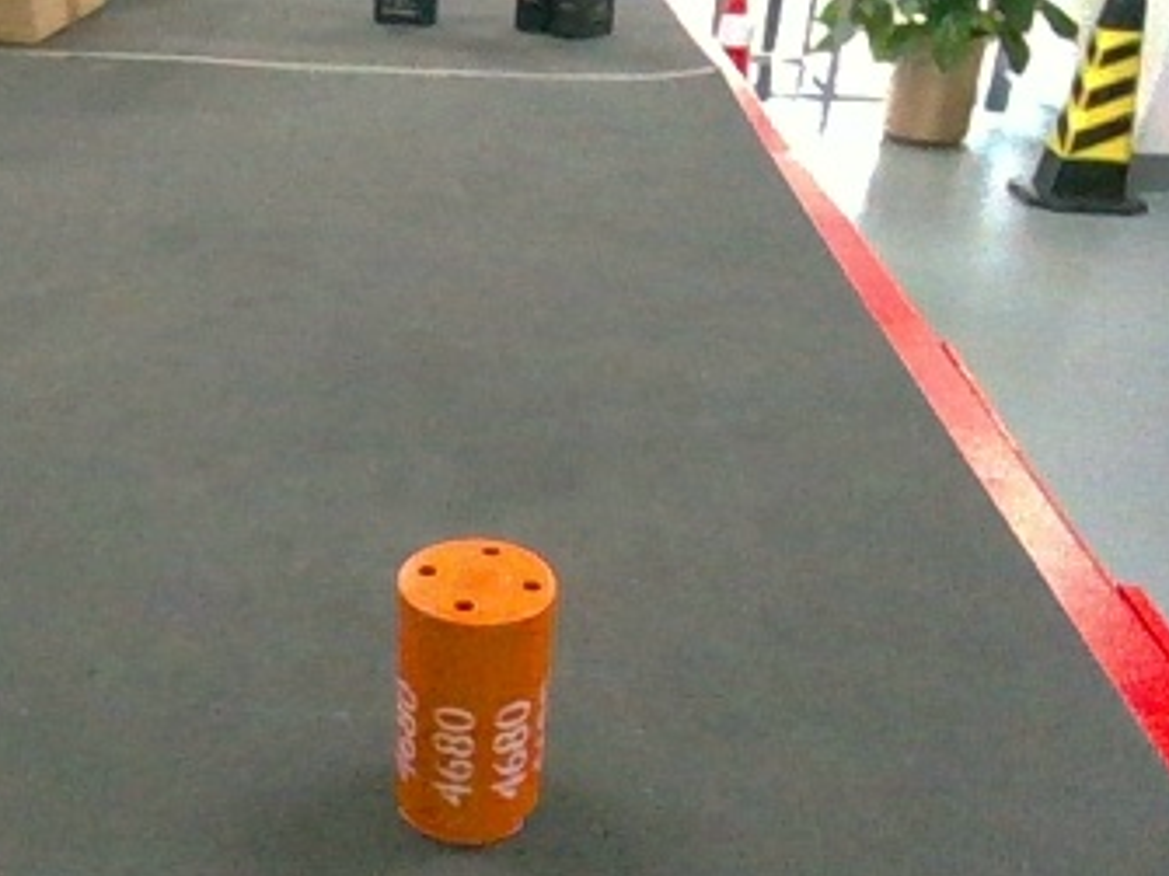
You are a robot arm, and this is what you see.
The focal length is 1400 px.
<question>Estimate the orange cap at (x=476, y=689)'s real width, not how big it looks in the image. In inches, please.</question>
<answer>The orange cap at (x=476, y=689) is roughly 1.7 inches across.</answer>
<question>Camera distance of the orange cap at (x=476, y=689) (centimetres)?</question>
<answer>The orange cap at (x=476, y=689) is at a depth of 37.9 centimetres.</answer>
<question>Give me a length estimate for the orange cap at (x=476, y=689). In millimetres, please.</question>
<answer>The estimate for the length of the orange cap at (x=476, y=689) is 89 millimetres.</answer>
